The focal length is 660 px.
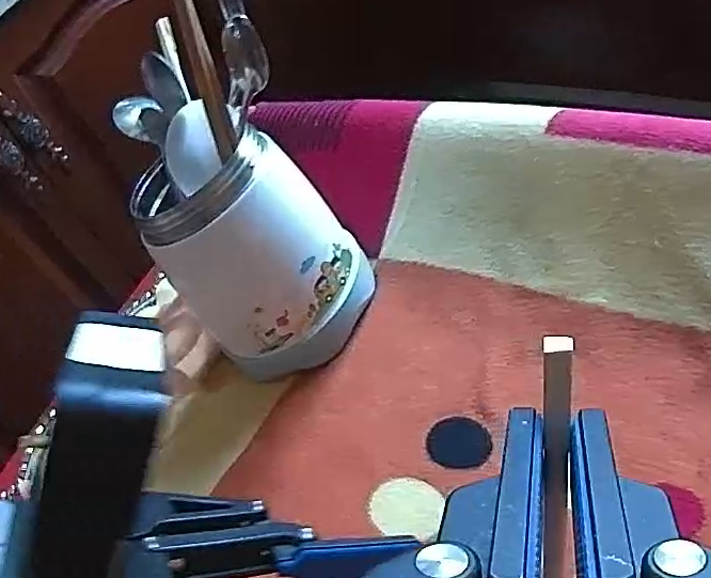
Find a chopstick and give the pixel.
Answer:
[557,530]

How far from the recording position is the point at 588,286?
30.9cm

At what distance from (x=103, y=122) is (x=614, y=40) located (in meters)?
0.85

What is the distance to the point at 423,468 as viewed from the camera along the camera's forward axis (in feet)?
1.00

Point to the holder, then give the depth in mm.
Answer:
(257, 240), 335 mm

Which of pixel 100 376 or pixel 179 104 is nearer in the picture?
pixel 100 376

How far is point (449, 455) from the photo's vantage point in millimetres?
303

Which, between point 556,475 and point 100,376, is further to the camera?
point 100,376

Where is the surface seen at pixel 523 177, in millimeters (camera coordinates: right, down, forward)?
(89, -60, 343)

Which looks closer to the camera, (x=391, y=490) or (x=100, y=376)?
(x=100, y=376)

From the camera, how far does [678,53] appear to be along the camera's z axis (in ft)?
3.15

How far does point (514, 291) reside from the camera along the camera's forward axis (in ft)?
1.11

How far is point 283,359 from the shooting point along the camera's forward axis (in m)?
0.38

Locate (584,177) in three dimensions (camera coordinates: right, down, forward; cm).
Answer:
(11.5, -5.7, 31.7)

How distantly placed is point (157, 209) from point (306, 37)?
79.6 centimetres

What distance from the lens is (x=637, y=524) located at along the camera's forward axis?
8.2cm

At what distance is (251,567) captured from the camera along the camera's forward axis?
23.9 cm

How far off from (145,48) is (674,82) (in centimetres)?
87.5

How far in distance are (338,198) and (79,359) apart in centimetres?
30.2
